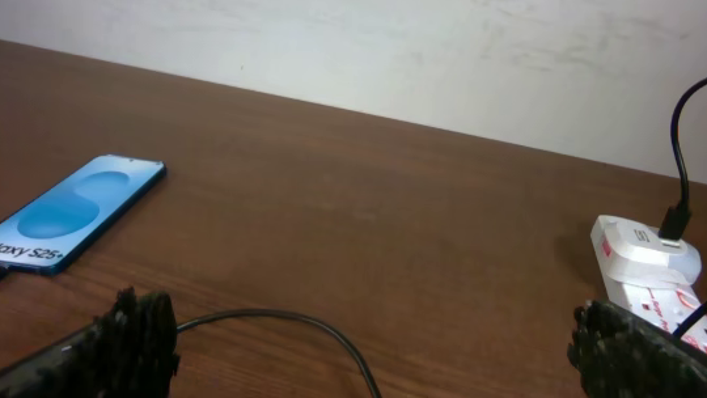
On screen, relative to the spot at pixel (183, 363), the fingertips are higher.
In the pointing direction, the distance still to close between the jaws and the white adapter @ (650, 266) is 0.19m.
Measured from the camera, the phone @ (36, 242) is 0.32m away.
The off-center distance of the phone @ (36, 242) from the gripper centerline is 0.26m left.
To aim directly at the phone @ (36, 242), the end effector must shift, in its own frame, down.
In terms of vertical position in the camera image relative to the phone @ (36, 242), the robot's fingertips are further down.
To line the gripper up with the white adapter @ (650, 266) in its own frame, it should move 0.21m right and 0.14m down.
